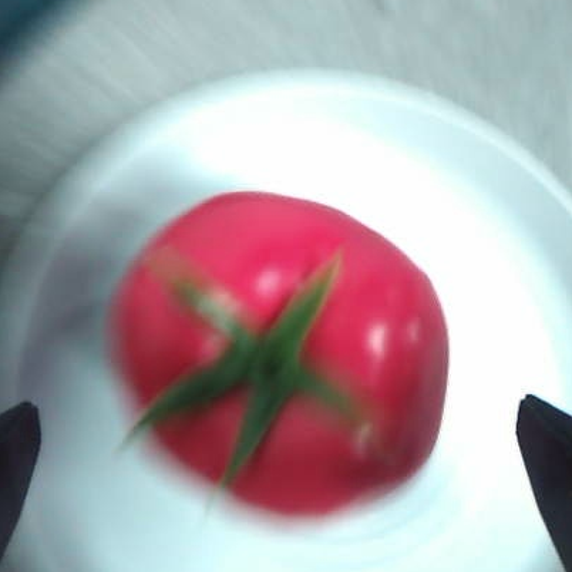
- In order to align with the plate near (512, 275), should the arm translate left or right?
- Right.
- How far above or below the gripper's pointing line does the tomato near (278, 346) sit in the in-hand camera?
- Up: 3 mm.
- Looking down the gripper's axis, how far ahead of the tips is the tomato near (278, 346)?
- 23 mm.
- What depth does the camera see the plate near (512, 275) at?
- 213 mm.
